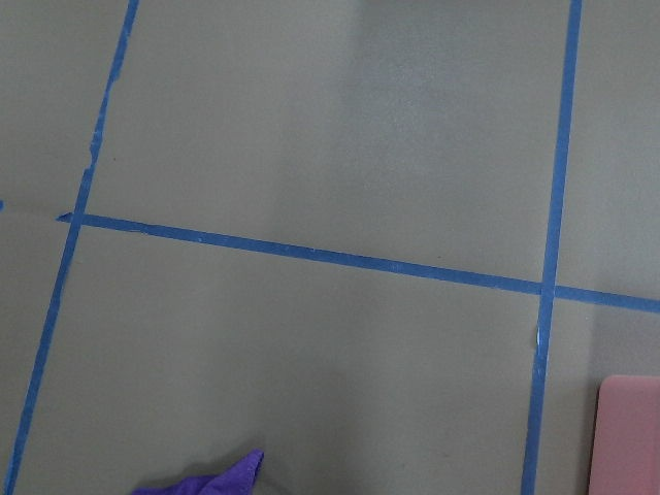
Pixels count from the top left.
<question>Find the distance between the spot at pixel (x=400, y=234) and the camera.</question>
<answer>393 millimetres</answer>
<question>How far does the spot at pixel (x=187, y=199) sit from the spot at pixel (x=1, y=423)?</question>
<answer>238 millimetres</answer>
<question>Camera distance of the spot at pixel (x=523, y=334)?</question>
<answer>373 millimetres</answer>
<question>please estimate depth for the spot at pixel (x=1, y=423)</question>
<answer>390 millimetres</answer>
<question>Depth to the spot at pixel (x=369, y=118), please.</question>
<answer>411 millimetres</answer>
